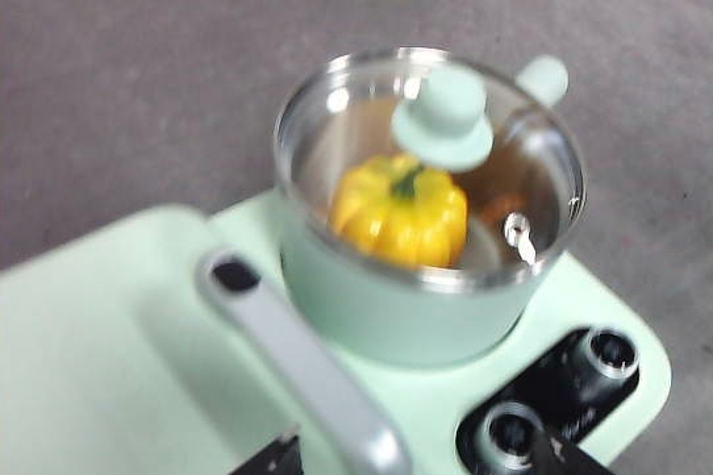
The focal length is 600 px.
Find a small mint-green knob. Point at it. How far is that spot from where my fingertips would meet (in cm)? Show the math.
Where the fingertips would meet: pixel (425, 449), depth ≈ 12.3 cm
Small mint-green knob: pixel (441, 126), depth ≈ 28.2 cm
Ahead = object depth − fingertip depth = 28.2 − 12.3 = 15.9 cm
Right of the fingertips ≈ 0.9 cm
Down from the fingertips ≈ -11.4 cm
Straight-line distance = √(ahead² + right² + down²) = √(15.9² + 0.9² + (-11.4)²) = 19.6 cm
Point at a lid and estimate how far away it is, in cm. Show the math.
Pixel: (403, 108)
Edge pixels: (282, 112), (573, 223)
Size in pixels = √((573 − 282)² + (223 − 112)²) = 311 px
Actual size ≈ 15.5 cm
Distance from the camera = focal length × actual size ÷ size in pixels = 600 × 15.5 ÷ 311 = 29.9 cm
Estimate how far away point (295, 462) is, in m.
0.116
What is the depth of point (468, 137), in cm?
28.8
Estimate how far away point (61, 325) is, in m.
0.282
